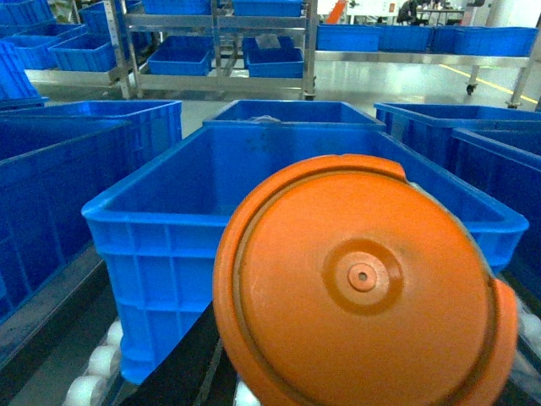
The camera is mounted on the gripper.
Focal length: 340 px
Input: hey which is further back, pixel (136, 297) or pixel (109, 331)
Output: pixel (109, 331)
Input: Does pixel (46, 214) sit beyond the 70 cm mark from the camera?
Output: no
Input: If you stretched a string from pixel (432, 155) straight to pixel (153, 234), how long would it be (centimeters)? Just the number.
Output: 61.1
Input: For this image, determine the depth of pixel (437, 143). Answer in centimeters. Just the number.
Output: 66.3
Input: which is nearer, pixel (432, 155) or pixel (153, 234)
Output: pixel (153, 234)
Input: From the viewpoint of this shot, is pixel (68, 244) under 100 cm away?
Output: yes
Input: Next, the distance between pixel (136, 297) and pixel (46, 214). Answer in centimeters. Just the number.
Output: 24.3
